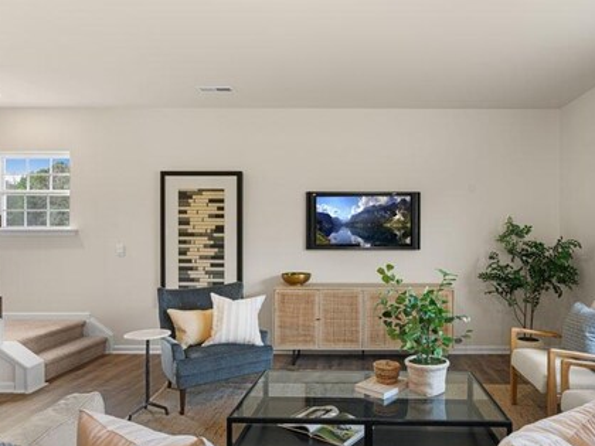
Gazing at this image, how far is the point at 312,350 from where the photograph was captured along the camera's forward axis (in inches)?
183

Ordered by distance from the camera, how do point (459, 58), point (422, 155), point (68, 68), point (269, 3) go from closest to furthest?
point (269, 3) → point (459, 58) → point (68, 68) → point (422, 155)

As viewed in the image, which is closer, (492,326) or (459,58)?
(459,58)

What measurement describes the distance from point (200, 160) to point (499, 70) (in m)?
3.21

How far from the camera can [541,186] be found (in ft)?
15.0

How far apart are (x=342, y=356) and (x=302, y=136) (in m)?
2.45

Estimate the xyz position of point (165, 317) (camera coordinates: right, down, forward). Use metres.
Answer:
(-1.09, 0.80, 3.81)

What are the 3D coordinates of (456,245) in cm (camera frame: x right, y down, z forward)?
(178, 25, 468)

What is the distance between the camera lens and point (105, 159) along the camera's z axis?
521 cm

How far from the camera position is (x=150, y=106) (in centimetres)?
511

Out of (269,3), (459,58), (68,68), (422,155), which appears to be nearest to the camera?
(269,3)

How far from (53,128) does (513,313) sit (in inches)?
217

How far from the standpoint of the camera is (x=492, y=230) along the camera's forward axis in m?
4.64

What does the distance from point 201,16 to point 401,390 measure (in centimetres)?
265

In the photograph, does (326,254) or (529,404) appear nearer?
(529,404)

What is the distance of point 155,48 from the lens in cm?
351

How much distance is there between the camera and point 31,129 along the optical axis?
17.4 ft

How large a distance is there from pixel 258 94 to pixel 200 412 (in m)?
2.95

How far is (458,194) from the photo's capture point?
4708 millimetres

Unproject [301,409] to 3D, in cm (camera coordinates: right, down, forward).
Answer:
(2, 101, 234)

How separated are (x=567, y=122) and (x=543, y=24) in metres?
2.06

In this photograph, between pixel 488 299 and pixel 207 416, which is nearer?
pixel 207 416

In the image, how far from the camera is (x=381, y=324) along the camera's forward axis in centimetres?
435
